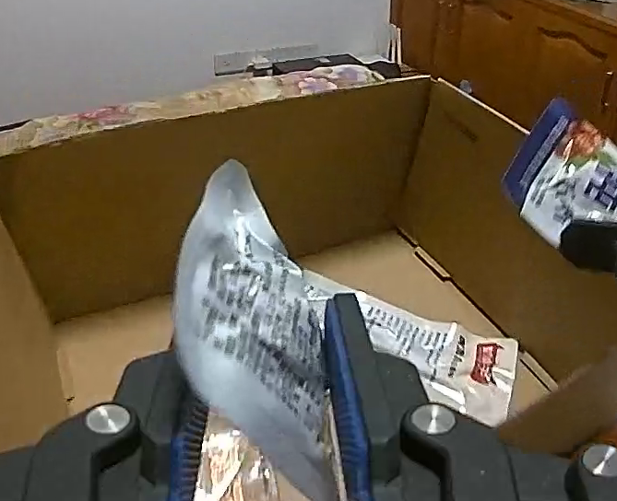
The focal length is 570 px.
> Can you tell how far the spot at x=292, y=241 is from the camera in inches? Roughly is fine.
16
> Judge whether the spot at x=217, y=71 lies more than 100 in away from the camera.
no
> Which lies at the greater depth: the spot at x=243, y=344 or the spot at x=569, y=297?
spot at x=569, y=297
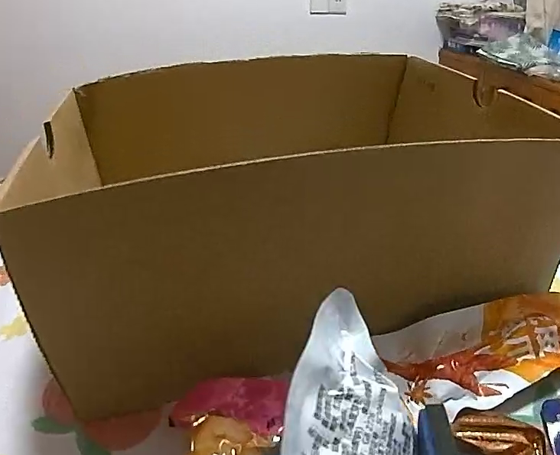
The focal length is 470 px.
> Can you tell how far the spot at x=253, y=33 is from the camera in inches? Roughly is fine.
77
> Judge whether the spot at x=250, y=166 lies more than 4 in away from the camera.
yes
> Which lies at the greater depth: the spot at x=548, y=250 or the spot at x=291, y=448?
spot at x=548, y=250
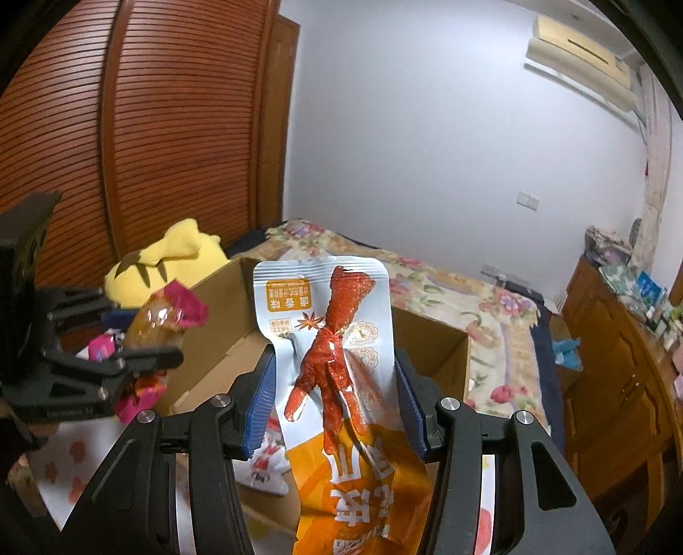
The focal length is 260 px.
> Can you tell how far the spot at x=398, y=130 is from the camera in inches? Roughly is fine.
63
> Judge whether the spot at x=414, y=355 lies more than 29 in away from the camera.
no
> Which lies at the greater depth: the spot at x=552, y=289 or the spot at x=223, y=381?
spot at x=552, y=289
